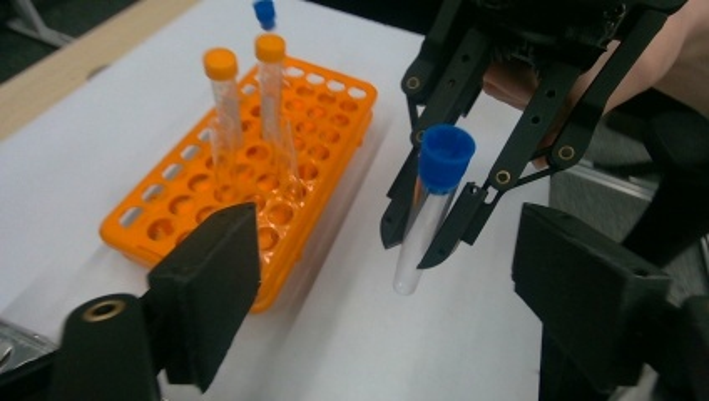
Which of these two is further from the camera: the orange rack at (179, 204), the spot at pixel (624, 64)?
The orange rack at (179, 204) is the farther one.
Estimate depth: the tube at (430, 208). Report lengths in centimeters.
That's 13.2 cm.
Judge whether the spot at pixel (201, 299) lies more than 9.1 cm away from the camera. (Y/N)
N
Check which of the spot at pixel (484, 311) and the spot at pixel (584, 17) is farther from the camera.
The spot at pixel (484, 311) is the more distant one.
